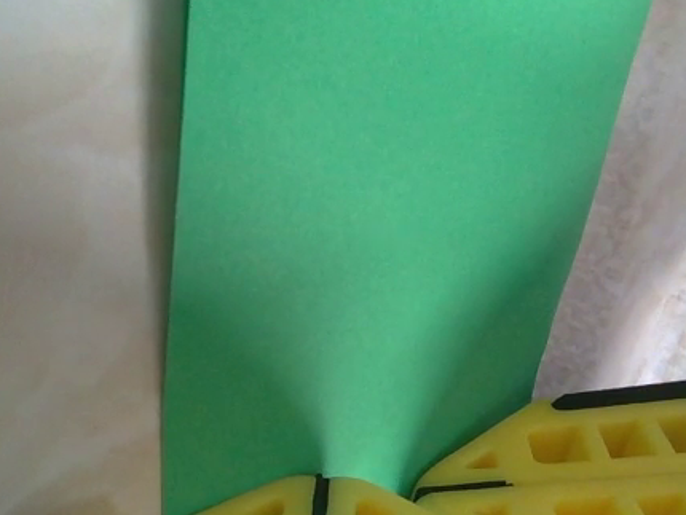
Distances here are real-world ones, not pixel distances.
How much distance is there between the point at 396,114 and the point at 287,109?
17 millimetres

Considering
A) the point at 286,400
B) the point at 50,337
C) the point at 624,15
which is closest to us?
the point at 50,337

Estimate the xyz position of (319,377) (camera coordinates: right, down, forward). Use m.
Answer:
(-0.003, 0.015, 0.079)

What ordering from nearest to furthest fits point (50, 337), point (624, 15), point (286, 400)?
point (50, 337) < point (286, 400) < point (624, 15)

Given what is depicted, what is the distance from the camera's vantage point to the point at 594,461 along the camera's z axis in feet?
0.362

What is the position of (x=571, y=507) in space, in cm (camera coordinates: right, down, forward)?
(3.7, 4.0, 10.1)

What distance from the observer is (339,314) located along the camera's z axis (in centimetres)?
7.8

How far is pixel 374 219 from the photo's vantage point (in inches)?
3.03

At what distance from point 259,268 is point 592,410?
0.280ft

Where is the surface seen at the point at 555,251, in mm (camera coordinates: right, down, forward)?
(39, -1, 116)

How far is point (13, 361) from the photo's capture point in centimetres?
4.6

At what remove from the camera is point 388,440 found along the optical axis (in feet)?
0.320

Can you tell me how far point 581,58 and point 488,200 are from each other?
0.028 m

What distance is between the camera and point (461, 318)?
0.330 ft

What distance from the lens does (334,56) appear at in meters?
0.064

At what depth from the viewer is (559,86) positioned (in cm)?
9.8

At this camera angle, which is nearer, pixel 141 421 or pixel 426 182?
pixel 141 421

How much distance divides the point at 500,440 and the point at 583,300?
39 mm

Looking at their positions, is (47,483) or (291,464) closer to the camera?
(47,483)

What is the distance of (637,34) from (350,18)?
0.224 feet

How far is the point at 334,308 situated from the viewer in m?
0.077

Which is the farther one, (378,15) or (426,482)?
(426,482)
